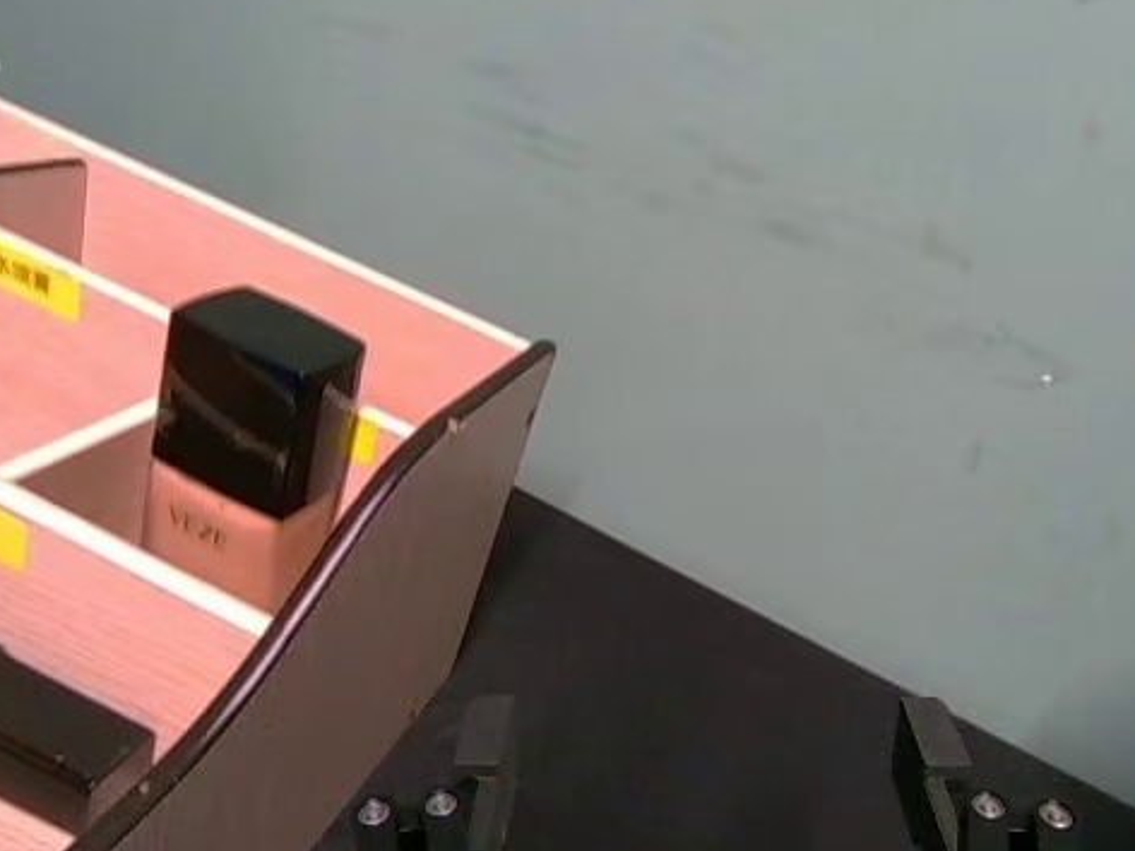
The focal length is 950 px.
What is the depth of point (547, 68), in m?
0.41
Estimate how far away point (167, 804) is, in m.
0.17
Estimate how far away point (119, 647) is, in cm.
20.5
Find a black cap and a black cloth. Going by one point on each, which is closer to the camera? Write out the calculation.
Black cap: pixel (260, 378), depth ≈ 20.7 cm
Black cloth: pixel (703, 753), depth ≈ 35.3 cm
Compare the depths: 20.7 < 35.3
Closer to the camera: black cap
